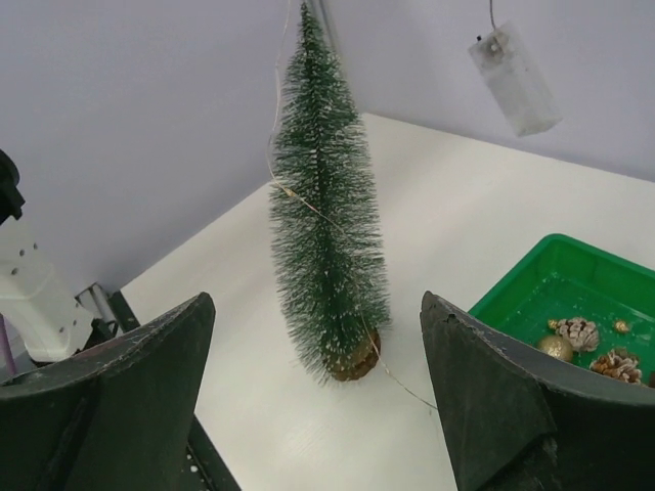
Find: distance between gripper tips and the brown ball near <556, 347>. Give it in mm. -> 387 mm
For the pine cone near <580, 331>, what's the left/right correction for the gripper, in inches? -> right: 11.1 in
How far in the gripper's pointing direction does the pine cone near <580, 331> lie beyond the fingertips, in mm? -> 128 mm
